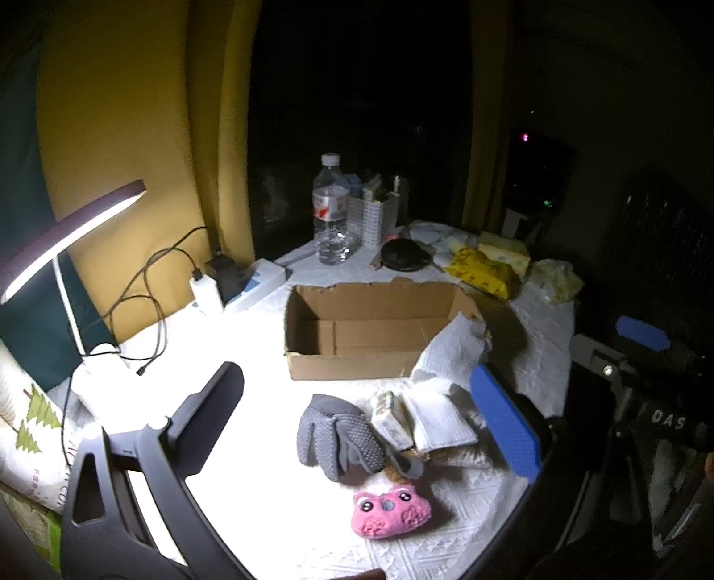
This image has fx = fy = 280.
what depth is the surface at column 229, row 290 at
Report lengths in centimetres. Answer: Somewhere near 40.9 centimetres.
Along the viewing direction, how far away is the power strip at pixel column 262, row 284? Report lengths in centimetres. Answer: I'd estimate 46.0 centimetres.
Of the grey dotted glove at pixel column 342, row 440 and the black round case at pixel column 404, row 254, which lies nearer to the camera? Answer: That would be the grey dotted glove.
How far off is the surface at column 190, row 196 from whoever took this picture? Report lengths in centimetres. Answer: Somewhere near 31.4 centimetres.
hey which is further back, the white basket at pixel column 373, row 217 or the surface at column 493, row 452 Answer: The white basket at pixel column 373, row 217.
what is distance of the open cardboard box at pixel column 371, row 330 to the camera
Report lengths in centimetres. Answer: Close to 41.5 centimetres.
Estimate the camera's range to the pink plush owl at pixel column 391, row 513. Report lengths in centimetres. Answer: The depth is 18.2 centimetres.
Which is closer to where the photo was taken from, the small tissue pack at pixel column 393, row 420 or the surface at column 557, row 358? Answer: The small tissue pack at pixel column 393, row 420 is closest.
